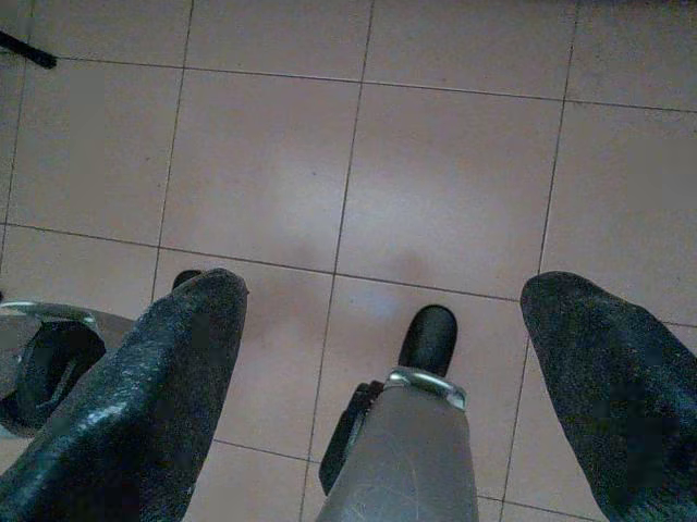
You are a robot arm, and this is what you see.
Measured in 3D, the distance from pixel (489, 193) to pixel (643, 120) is 22.9 cm.
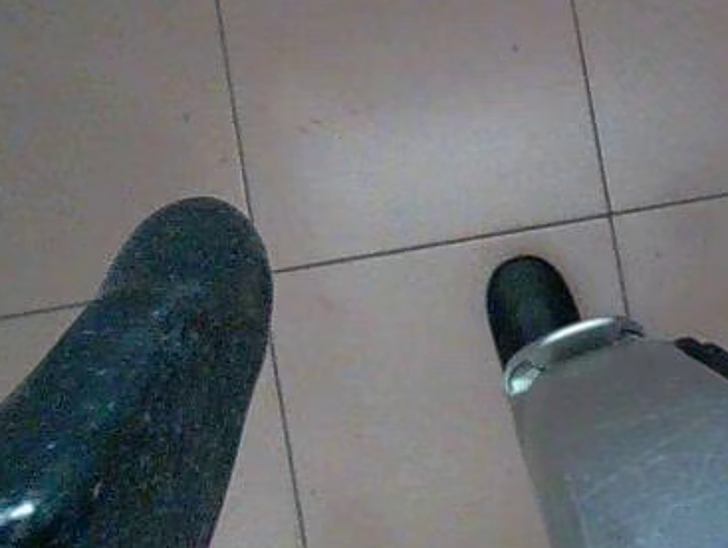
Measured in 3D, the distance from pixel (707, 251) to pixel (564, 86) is 17.4 cm.
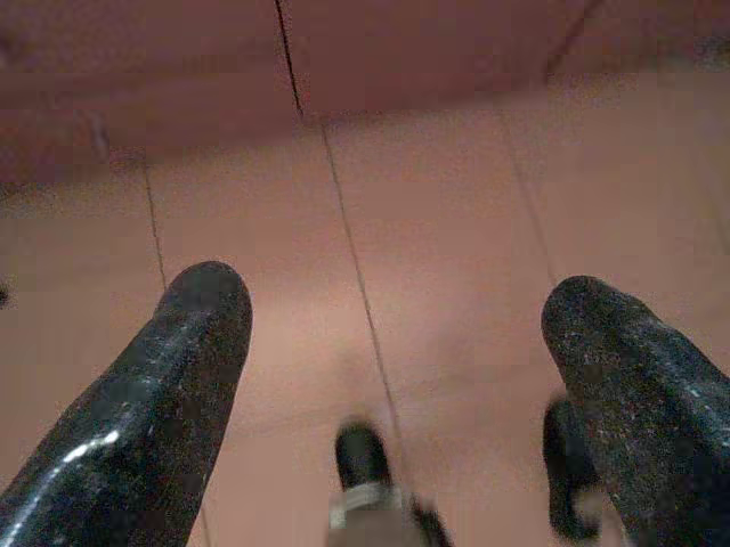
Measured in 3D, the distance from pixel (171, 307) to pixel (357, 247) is 63.1 cm.
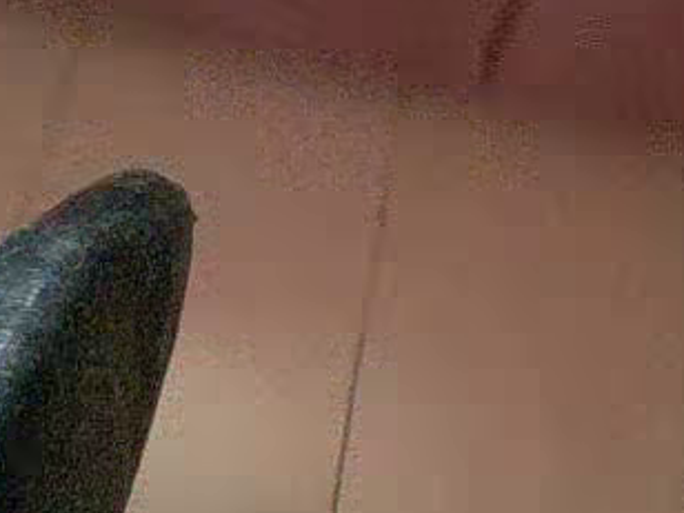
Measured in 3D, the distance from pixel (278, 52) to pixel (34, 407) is 73.8 cm.
